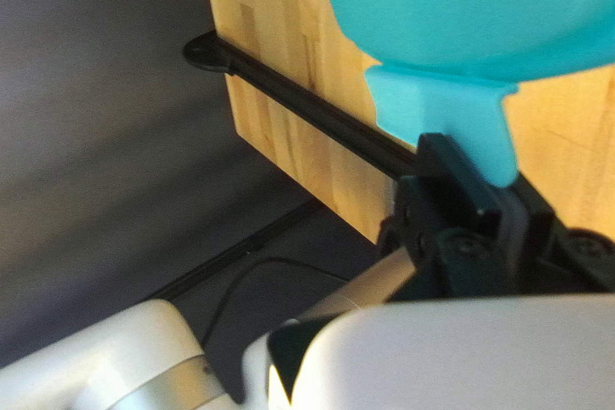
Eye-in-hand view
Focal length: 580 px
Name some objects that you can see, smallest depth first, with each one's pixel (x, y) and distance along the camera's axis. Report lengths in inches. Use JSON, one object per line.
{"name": "black metal bar", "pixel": [207, 52], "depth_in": 27.9}
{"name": "black metal bar", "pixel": [254, 242], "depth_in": 42.3}

